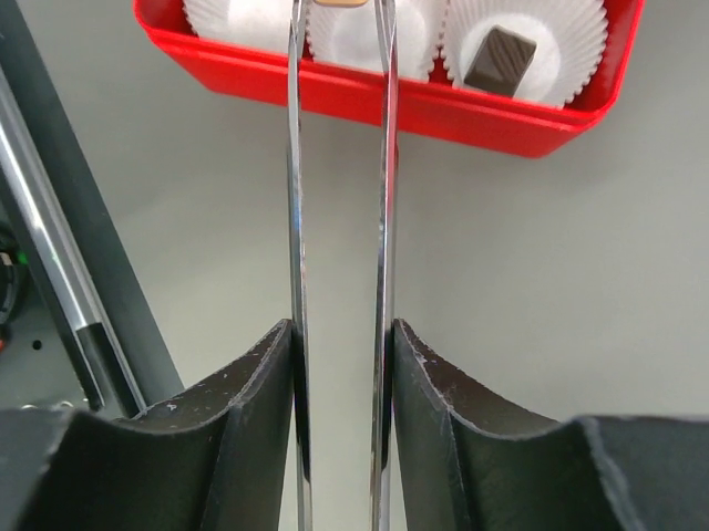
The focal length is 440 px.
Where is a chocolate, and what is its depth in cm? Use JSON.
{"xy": [505, 54], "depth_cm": 21.1}
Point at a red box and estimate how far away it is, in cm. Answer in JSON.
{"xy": [434, 110], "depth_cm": 18.8}
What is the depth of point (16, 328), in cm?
25.2
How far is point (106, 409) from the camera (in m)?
0.25
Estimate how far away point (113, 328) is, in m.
0.26
